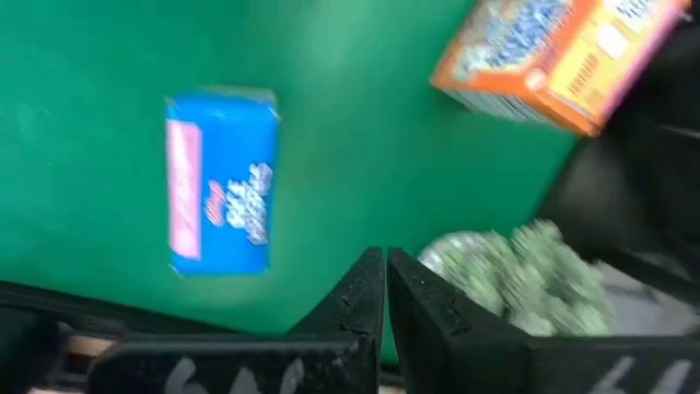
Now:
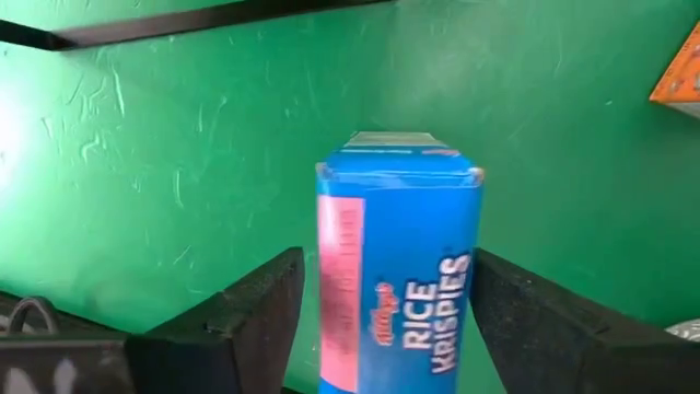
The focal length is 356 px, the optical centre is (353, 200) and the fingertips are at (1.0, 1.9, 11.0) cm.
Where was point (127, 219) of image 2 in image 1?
out of view
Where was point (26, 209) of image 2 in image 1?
out of view
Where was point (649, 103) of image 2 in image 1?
[430, 87]
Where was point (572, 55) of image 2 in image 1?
[383, 43]
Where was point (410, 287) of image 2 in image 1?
[229, 182]
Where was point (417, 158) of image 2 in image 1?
[234, 100]
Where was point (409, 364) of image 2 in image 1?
[234, 238]
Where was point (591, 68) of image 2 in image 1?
[395, 55]
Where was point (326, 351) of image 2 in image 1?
[175, 226]
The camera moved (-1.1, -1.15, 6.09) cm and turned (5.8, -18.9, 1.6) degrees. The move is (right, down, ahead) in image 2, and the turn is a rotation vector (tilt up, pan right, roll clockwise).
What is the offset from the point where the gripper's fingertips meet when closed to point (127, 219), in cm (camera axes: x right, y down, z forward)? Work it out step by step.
Match in image 1: out of view, so can't triangulate
Depth ~ 23.1 cm
Right of the camera = (x - centre x) * depth / focal length = (127 - 353) * 23.1 / 356 = -14.7 cm
Down from the camera = (y - centre y) * depth / focal length = (219 - 200) * 23.1 / 356 = 1.2 cm
From the fingertips = (right, down, depth) - fingertips = (-14.7, 1.2, 23.1) - (1.0, 1.9, 11.0) = (-15.7, -0.7, 12.1) cm
Between the fingers? no
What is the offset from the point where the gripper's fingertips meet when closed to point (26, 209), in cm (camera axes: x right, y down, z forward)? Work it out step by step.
Match in image 1: out of view, so can't triangulate
Depth ~ 23.3 cm
Right of the camera ~ -21.7 cm
Down from the camera ~ 0.6 cm
From the fingertips = (right, down, depth) - fingertips = (-21.7, 0.6, 23.3) - (1.0, 1.9, 11.0) = (-22.7, -1.3, 12.3) cm
Between the fingers? no
